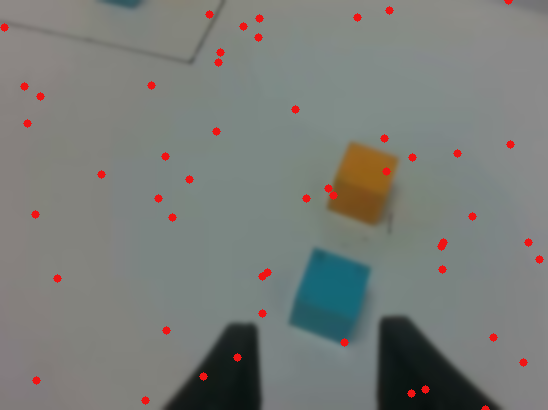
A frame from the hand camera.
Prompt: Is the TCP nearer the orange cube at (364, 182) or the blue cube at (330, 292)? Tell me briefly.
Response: That would be the blue cube.

